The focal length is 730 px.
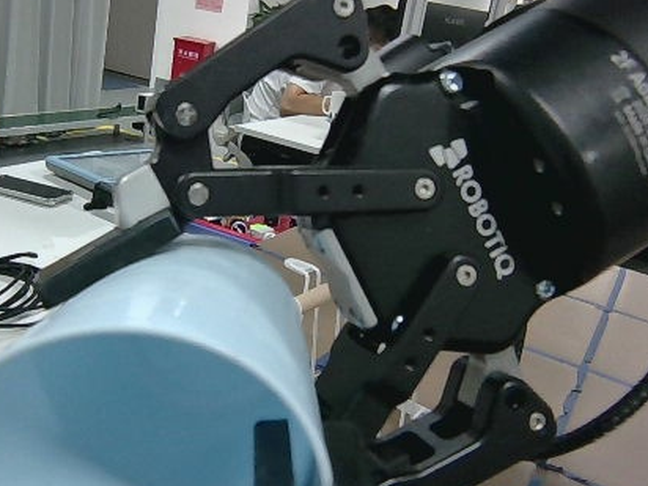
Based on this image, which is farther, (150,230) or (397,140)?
(397,140)

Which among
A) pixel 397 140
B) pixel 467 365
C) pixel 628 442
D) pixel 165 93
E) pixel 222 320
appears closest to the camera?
pixel 222 320

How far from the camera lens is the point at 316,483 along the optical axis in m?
0.143

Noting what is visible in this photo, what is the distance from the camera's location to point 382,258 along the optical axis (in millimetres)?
190

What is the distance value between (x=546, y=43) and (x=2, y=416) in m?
0.162

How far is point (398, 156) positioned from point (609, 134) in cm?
5.0

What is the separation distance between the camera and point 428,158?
0.628ft

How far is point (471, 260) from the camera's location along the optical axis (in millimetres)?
195

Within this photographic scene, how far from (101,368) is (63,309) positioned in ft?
0.114

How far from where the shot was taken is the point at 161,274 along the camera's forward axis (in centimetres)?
15.8

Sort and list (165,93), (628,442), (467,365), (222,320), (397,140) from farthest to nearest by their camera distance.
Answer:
1. (628,442)
2. (467,365)
3. (397,140)
4. (165,93)
5. (222,320)

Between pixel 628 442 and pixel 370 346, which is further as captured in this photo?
pixel 628 442

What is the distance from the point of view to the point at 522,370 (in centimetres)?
87.0

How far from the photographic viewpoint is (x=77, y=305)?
0.488 ft

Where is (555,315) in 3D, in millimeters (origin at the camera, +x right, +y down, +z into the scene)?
(319, 99, 1043)

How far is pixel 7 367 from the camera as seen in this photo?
0.162 meters

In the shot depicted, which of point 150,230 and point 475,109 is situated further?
point 475,109

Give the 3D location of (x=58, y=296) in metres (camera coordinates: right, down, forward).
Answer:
(-0.060, 0.012, 0.161)

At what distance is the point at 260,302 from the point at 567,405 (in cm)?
71.9

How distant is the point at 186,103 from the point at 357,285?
64 millimetres

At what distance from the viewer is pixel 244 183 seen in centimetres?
17.4

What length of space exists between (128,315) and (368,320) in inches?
2.96

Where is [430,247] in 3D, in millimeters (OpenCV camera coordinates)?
(28, 1, 194)
